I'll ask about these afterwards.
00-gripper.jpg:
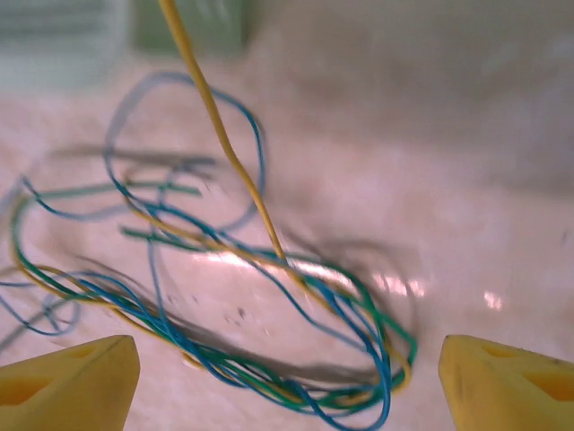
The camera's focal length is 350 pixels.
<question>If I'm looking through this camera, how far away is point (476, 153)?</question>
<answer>0.137 m</answer>
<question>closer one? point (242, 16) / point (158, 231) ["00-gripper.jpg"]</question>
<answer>point (242, 16)</answer>
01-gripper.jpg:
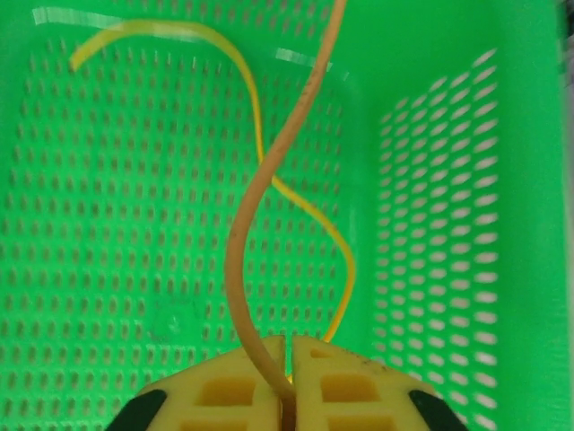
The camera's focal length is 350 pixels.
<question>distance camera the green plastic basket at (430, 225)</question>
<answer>0.156 m</answer>
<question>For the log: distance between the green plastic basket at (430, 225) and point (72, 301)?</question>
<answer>0.173 m</answer>
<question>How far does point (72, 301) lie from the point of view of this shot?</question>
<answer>0.170 m</answer>
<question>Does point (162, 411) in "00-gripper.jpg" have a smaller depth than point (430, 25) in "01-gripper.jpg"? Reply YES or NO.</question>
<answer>NO</answer>
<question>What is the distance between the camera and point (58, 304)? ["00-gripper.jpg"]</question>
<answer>0.244 m</answer>
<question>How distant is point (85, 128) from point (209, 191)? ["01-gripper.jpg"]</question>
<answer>0.069 m</answer>
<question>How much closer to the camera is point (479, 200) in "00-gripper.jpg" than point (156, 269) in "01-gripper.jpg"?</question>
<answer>0.037 m</answer>
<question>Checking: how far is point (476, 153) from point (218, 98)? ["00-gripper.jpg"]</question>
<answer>0.113 m</answer>
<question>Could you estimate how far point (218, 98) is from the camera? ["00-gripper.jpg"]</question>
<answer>0.163 m</answer>
